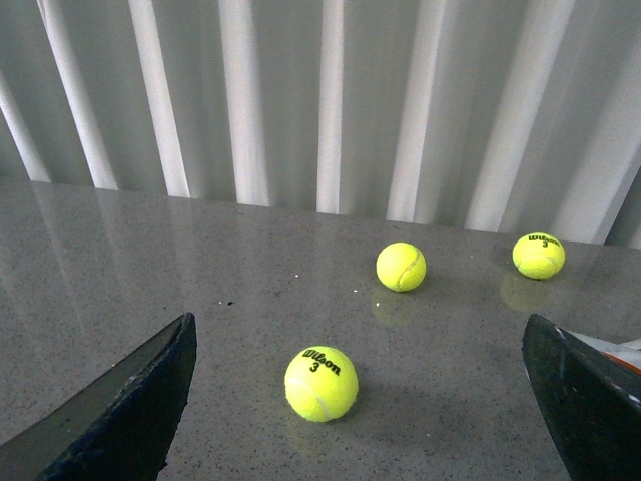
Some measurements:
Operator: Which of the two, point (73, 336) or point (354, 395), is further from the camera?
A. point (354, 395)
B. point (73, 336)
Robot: B
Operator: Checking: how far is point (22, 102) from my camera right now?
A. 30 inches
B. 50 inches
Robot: A
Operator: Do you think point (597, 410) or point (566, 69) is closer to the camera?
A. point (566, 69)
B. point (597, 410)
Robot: B
